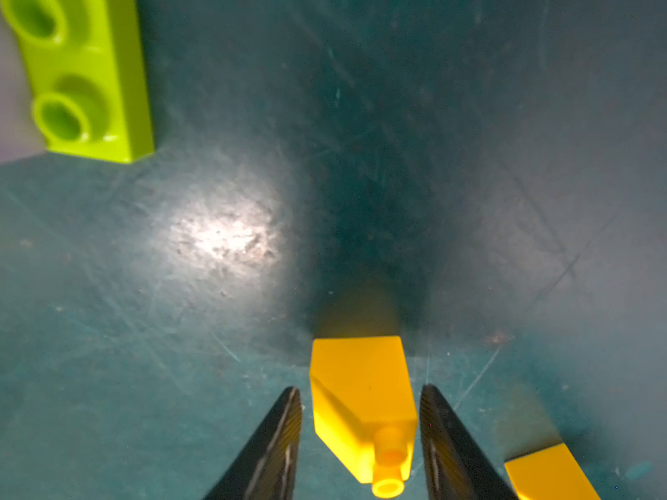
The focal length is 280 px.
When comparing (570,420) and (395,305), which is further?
(570,420)

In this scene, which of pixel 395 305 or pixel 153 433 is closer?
pixel 395 305

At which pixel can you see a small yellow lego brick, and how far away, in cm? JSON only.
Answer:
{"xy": [359, 376], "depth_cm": 8.9}

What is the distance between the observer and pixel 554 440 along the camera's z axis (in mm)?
135

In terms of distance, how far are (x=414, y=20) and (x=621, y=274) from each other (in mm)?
104

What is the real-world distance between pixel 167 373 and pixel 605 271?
6.40 inches

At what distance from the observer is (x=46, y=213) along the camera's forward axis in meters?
0.08

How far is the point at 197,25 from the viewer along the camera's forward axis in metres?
0.06

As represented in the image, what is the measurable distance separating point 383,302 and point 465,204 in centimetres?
4.0

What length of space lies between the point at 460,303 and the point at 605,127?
0.06 meters

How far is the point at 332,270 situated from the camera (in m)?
0.09

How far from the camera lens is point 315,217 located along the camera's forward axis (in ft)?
0.27

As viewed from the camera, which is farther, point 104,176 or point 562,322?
point 562,322

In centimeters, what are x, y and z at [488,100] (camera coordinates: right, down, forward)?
(4.0, -3.5, 6.8)

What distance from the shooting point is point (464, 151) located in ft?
0.24

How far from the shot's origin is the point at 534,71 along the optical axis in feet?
0.21

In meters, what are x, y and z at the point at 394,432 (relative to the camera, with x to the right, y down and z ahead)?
(0.017, 0.046, 0.076)

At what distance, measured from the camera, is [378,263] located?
90 mm
